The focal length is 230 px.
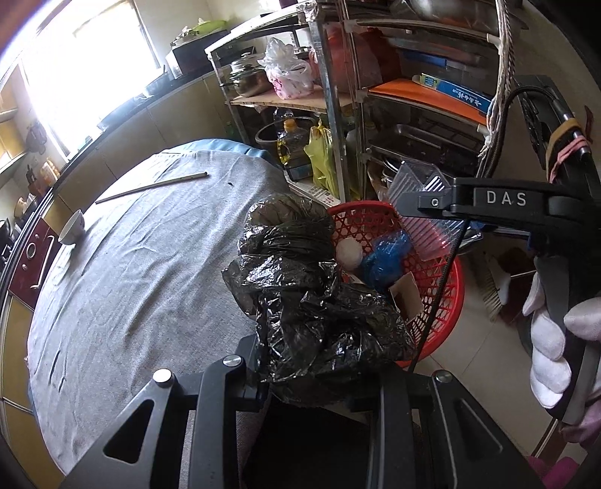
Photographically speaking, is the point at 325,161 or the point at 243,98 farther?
the point at 243,98

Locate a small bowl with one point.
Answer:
[72, 227]

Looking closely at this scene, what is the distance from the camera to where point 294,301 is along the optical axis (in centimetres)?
9.6

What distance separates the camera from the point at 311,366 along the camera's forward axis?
76 millimetres

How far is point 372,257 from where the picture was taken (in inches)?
12.56

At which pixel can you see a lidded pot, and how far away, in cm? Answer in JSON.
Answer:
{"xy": [246, 76], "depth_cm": 69.8}

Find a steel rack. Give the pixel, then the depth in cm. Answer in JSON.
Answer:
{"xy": [338, 112], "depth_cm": 48.5}

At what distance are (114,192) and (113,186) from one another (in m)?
0.076

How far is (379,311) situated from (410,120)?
944 mm

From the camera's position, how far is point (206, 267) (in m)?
0.249

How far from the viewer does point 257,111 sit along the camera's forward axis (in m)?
1.033

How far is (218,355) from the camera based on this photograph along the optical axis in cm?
19.0

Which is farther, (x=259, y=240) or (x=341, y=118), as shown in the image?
(x=341, y=118)

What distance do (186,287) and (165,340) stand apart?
0.066m

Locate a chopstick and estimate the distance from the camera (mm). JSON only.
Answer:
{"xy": [150, 186], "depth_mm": 436}

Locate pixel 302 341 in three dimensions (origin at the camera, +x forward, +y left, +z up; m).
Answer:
(0.082, -0.001, -0.031)

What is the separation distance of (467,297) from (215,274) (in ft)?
2.932

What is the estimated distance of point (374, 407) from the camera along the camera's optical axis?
0.063 metres

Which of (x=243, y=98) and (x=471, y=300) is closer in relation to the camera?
(x=471, y=300)

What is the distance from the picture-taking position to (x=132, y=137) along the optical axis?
1047mm

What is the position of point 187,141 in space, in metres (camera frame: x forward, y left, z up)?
(1.309, 0.773, 0.806)
